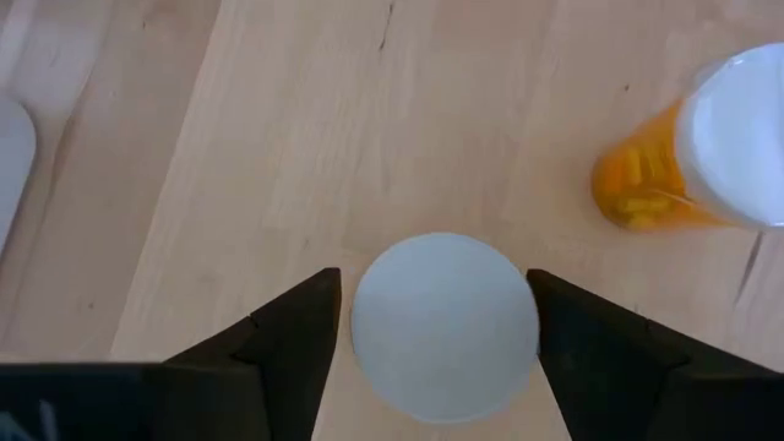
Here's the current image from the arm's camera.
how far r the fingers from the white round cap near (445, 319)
2.0 centimetres
